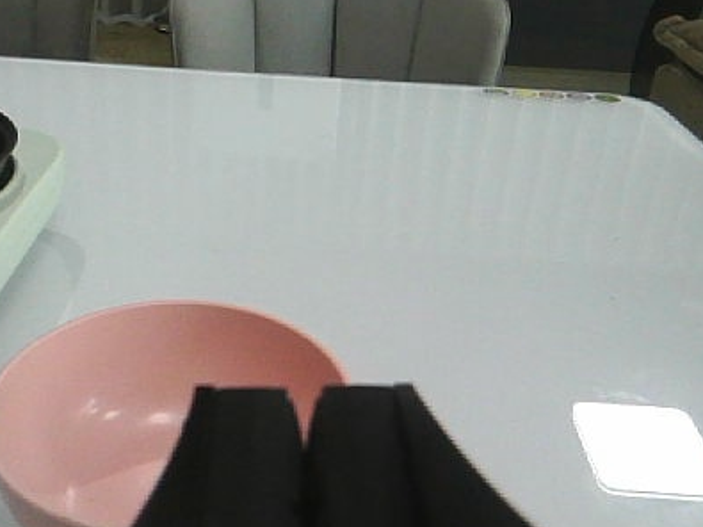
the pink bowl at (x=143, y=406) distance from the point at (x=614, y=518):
8.0 inches
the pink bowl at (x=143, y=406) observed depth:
14.6 inches
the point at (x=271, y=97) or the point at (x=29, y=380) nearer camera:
The point at (x=29, y=380)
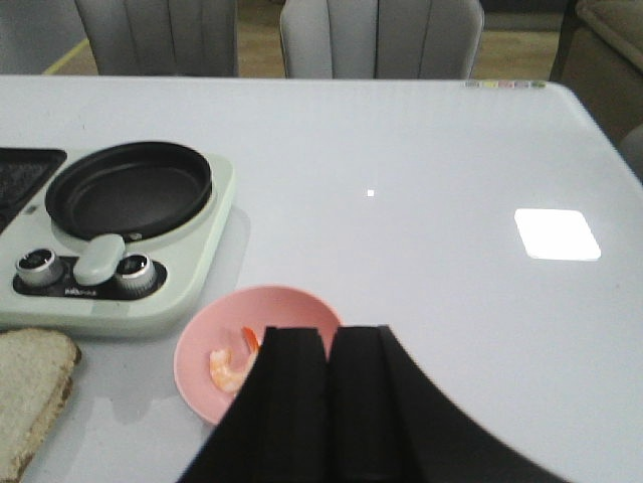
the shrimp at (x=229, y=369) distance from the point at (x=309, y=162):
14.1 inches
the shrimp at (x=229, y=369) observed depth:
16.3 inches
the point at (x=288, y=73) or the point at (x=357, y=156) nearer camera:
The point at (x=357, y=156)
